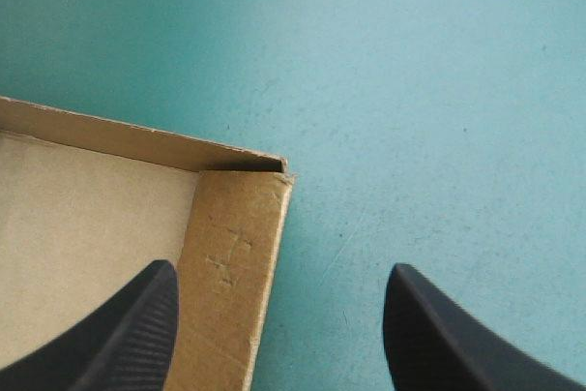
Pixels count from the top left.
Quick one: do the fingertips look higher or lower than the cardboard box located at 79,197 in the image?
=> The fingertips are lower in the image.
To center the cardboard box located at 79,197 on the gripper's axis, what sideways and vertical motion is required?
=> Move 13.5 centimeters to the left and 6.0 centimeters down.
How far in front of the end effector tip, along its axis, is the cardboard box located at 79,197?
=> 19.4 centimeters along the approach axis.
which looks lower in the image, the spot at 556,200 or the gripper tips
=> The gripper tips are lower in the image.
